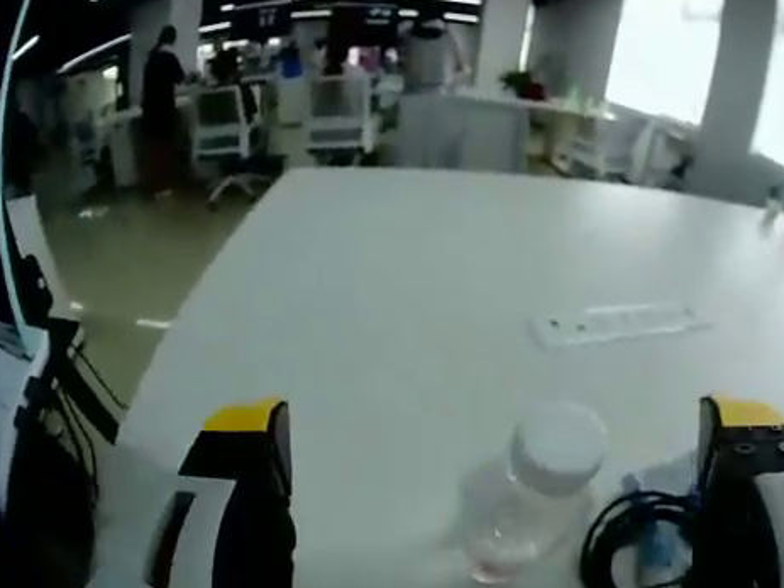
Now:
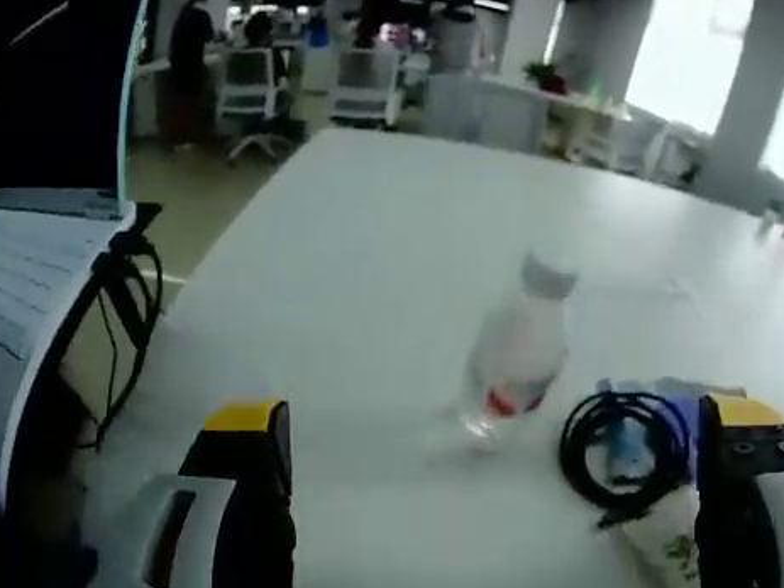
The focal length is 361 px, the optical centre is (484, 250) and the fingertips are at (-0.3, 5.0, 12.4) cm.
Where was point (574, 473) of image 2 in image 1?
out of view
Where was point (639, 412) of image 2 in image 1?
[672, 510]
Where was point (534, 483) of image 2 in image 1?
out of view
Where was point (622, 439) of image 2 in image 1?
[655, 542]
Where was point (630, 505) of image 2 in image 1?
out of view
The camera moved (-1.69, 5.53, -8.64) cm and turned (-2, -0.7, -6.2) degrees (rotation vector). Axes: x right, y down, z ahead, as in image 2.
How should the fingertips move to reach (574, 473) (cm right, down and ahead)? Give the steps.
Same point in image 1: out of view, so can't triangulate
Depth by eye ≈ 24.5 cm
Right of the camera ≈ 7.3 cm
Down from the camera ≈ 18.0 cm
From the fingertips = (right, down, depth) - fingertips = (7.3, 18.0, 24.5) - (-0.3, 5.0, 12.4) = (7.6, 13.0, 12.1) cm
If I closed now, would that point be between the fingertips? no
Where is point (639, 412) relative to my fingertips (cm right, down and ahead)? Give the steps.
Same point in image 1: (672, 510)
Lens distortion: too large to triangulate
Depth by eye ≈ 27.5 cm
Right of the camera ≈ 13.7 cm
Down from the camera ≈ 14.3 cm
From the fingertips = (right, down, depth) - fingertips = (13.7, 14.3, 27.5) - (-0.3, 5.0, 12.4) = (14.0, 9.3, 15.1) cm
If I closed now, would that point be between the fingertips? no
